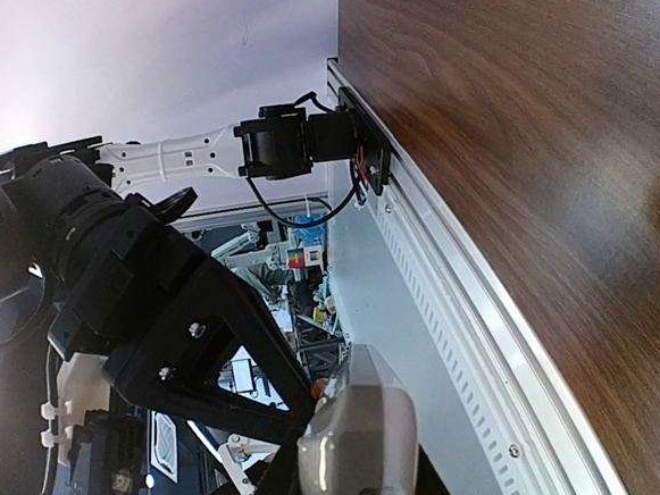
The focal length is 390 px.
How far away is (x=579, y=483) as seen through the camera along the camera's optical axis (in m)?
0.155

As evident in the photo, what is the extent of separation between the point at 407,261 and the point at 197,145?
0.882 ft

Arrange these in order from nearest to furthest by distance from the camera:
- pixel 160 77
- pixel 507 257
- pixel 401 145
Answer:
pixel 507 257
pixel 401 145
pixel 160 77

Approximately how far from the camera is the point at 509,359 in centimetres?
22.6

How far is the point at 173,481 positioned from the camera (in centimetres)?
415.8

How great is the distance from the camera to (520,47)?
166 millimetres

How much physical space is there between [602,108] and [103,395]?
0.850 feet

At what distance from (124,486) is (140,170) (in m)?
0.362

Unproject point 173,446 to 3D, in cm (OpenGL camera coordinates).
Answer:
(-218.5, -276.0, -456.2)

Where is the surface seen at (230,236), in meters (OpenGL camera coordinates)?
(-0.362, 0.038, -1.368)

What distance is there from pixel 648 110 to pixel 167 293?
0.193 meters

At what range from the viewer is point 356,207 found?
56.8 centimetres

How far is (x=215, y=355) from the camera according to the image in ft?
0.525

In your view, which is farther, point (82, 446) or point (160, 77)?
point (160, 77)

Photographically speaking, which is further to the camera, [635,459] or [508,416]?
[508,416]

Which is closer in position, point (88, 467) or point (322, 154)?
point (88, 467)

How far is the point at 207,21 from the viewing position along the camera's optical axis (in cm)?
51.0

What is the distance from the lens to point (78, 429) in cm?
14.3

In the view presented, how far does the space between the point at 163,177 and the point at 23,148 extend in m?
0.232

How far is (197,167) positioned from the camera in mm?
425

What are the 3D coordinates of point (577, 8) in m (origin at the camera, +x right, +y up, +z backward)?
(0.107, 0.104, -0.121)

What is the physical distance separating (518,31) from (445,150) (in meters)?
0.120

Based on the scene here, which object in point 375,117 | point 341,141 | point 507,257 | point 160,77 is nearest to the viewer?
point 507,257
